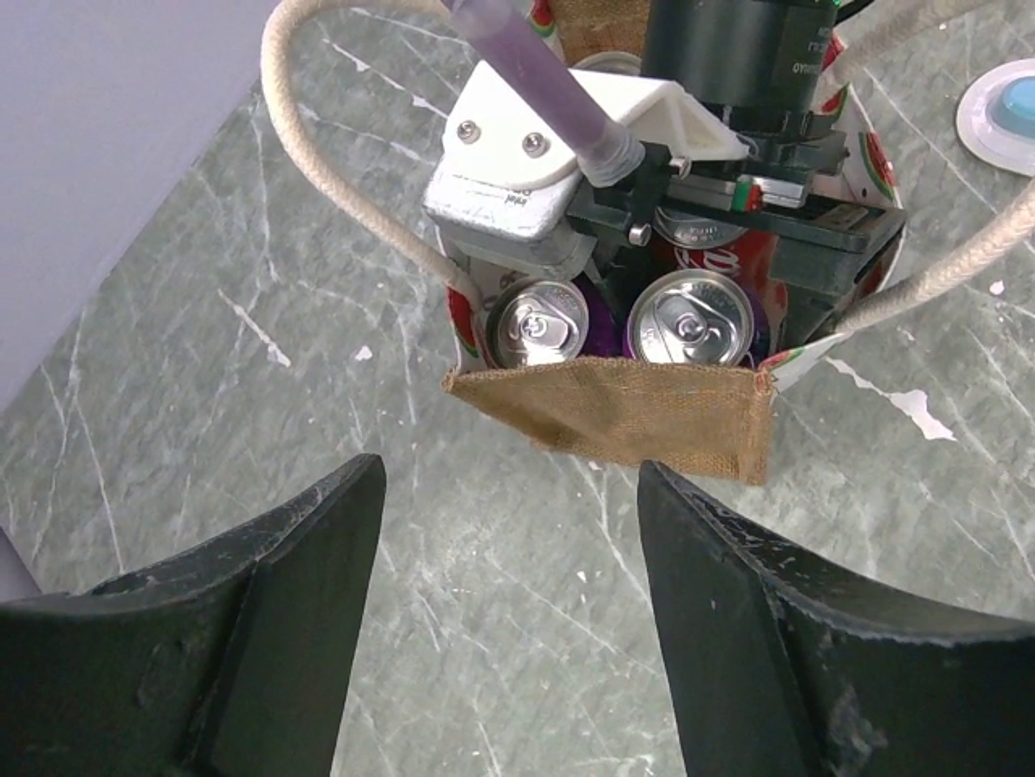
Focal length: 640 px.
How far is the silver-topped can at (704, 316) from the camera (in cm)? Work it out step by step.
True size ~ 5.4 cm
Endpoints: (631, 314), (754, 318)
Size in the image = sqrt((754 - 631)**2 + (318 - 314)**2) = 123 px
Distance = focal length * true size / size in the image = 640 * 5.4 / 123 = 28.1 cm
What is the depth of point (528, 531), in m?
0.402
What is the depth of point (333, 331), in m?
0.480
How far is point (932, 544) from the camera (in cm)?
33.3
